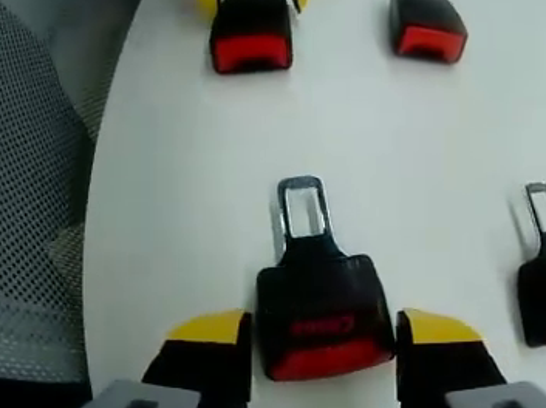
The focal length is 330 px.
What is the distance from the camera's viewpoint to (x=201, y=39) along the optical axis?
0.747 feet

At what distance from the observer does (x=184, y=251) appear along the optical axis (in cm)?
16.0

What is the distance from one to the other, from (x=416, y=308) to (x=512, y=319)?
2.33 inches

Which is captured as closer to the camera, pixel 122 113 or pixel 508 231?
pixel 508 231

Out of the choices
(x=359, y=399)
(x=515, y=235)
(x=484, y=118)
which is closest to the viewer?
(x=359, y=399)

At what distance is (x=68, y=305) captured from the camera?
6.33 inches

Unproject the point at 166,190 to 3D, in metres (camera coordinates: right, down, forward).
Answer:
(-0.059, -0.007, 0.174)

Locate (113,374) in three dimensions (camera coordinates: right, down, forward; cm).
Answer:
(-8.1, 8.6, 13.4)

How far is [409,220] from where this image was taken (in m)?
0.161

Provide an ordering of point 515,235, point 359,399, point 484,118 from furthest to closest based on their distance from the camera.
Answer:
point 484,118 → point 515,235 → point 359,399

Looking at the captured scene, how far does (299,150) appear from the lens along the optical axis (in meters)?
0.181

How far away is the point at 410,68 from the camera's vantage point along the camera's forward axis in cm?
20.7

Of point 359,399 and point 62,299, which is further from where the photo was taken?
point 62,299

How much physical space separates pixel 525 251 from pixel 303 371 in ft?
0.463

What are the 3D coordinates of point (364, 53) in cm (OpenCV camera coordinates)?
(6.5, -11.0, 21.5)

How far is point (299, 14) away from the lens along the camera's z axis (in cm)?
23.6

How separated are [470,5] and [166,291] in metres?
0.365

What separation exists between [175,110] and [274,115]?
0.064 m

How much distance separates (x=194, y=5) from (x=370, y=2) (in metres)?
0.160

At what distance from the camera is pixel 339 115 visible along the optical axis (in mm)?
191

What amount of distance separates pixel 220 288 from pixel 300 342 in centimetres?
5.2

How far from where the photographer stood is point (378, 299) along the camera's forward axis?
4.73 inches

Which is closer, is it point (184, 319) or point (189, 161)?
point (184, 319)
